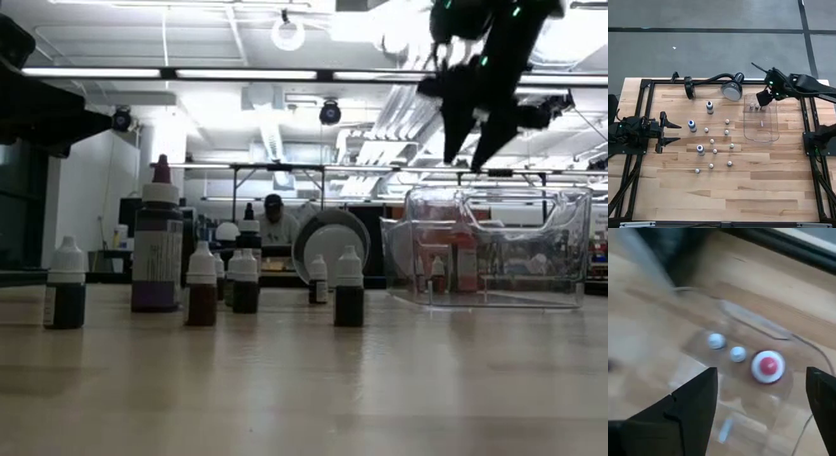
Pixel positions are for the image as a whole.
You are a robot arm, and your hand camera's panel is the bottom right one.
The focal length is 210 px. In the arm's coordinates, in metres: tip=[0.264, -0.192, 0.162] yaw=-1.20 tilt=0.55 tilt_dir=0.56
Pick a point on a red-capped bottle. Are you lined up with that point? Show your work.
Red-capped bottle: pixel (767, 366)
Going straight down, the gripper lands at: (768, 377)
Error right in the image ~ 0.000 m
Error up in the image ~ 0.011 m
Image right, in the arm's axes = (cos(yaw), sin(yaw)) = (cos(-1.20), sin(-1.20)) = (0.362, -0.932)
Image up, in the arm's axes = (-sin(yaw), cos(yaw)) = (0.932, 0.362)
Move = error right * image right + error up * image up = 0.000 * (0.362, -0.932) + 0.011 * (0.932, 0.362) = (0.010, 0.004) m
New position = tip + move = (0.264, -0.192) + (0.010, 0.004) = (0.274, -0.188) m
Length of the move = sqrt(0.010**2 + 0.004**2) = 0.011 m
Lined up (within 0.02 m)? 0.011 < 0.02, so yes
